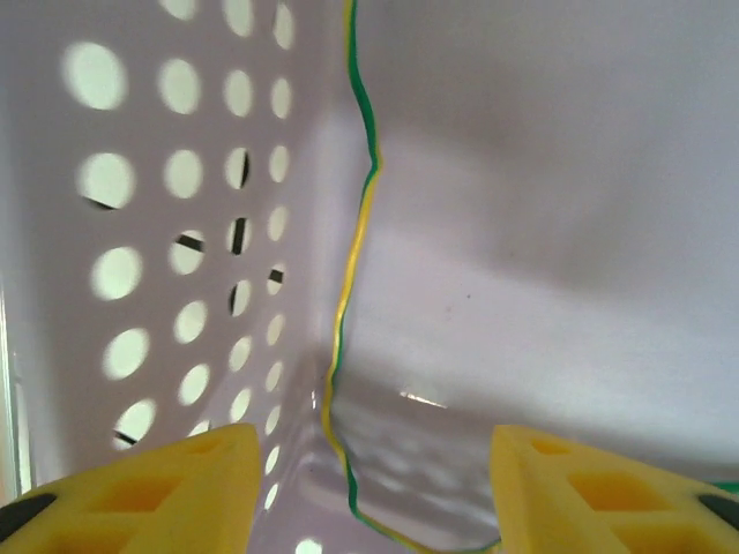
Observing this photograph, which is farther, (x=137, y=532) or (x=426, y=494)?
(x=426, y=494)

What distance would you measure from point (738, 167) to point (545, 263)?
43mm

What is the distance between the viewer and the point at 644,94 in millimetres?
96

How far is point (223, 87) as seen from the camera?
86 millimetres

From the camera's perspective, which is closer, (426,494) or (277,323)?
(277,323)

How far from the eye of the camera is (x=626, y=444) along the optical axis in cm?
12.1

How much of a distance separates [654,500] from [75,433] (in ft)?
0.290

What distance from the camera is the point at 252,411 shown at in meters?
0.120

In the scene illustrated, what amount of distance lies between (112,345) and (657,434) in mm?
128

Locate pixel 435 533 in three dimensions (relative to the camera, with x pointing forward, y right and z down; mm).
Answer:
(148, 22, 83)

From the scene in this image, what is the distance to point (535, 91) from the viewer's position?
103 millimetres

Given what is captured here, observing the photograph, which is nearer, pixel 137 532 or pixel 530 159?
pixel 137 532

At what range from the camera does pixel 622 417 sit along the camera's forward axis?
11.9cm

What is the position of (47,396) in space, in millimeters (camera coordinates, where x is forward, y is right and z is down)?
(68, -48, 18)

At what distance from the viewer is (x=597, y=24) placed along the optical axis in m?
0.096

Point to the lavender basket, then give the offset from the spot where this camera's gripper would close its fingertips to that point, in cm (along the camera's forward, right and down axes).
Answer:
(173, 173), offset (-1.4, -3.5, -5.3)

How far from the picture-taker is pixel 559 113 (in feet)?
0.338

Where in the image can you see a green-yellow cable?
(352, 254)

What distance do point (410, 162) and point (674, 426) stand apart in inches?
3.76
